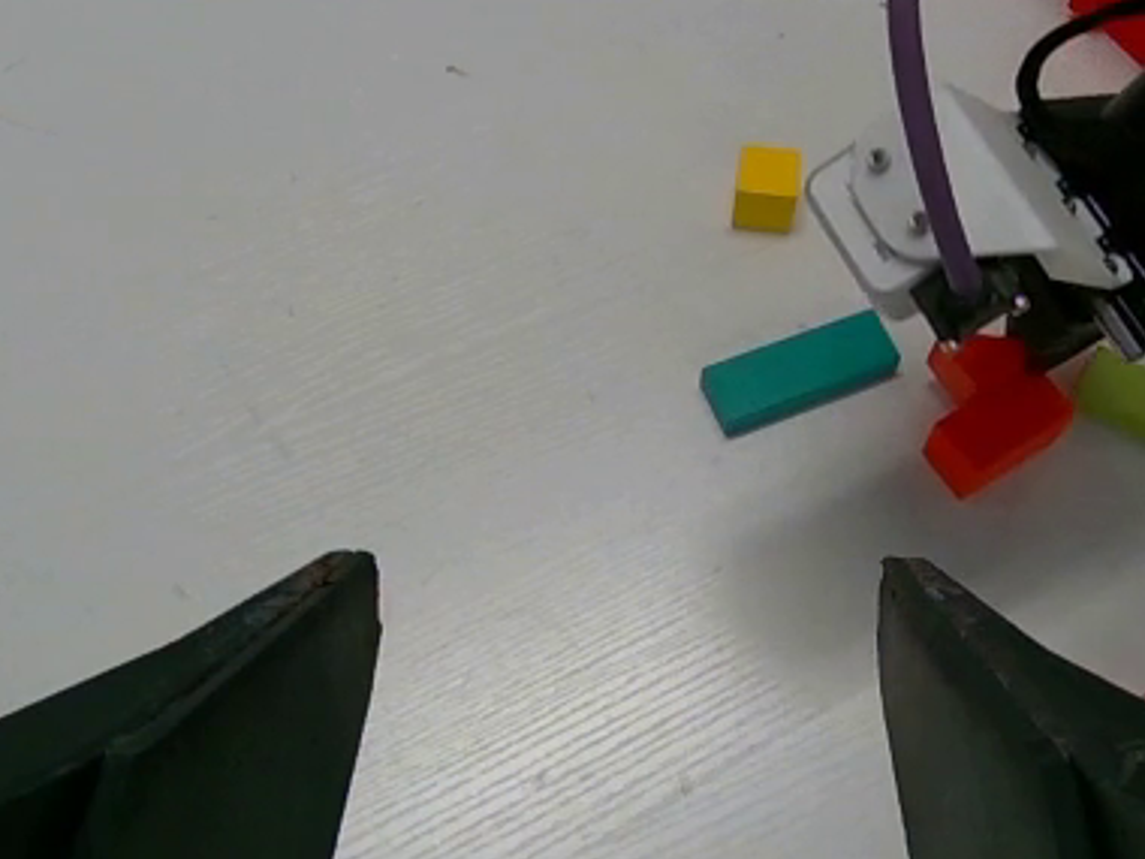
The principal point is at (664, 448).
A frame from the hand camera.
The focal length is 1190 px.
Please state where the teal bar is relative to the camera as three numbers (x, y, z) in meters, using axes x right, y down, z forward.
(0.036, -0.022, 0.453)
